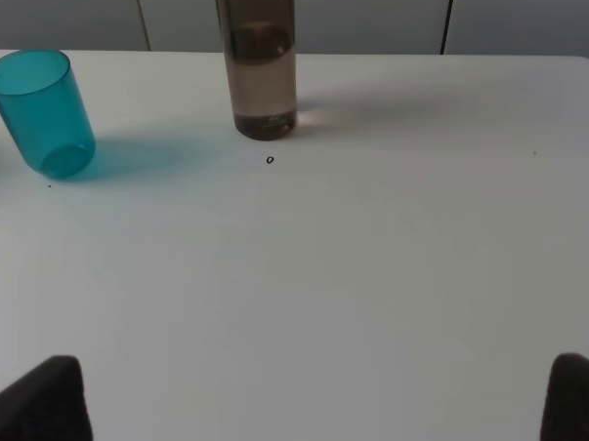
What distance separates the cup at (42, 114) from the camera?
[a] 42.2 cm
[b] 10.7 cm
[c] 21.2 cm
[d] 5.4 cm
[a] 42.2 cm
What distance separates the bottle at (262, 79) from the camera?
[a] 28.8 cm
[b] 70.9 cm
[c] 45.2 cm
[c] 45.2 cm
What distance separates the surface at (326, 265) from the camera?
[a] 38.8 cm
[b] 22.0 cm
[a] 38.8 cm
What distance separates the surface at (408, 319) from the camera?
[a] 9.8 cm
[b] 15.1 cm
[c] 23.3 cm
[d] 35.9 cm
[d] 35.9 cm
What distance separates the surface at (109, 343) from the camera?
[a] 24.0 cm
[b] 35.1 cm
[b] 35.1 cm
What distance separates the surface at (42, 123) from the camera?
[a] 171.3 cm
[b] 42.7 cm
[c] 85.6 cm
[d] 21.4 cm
[b] 42.7 cm
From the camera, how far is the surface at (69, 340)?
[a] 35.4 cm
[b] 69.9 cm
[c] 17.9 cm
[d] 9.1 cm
[a] 35.4 cm
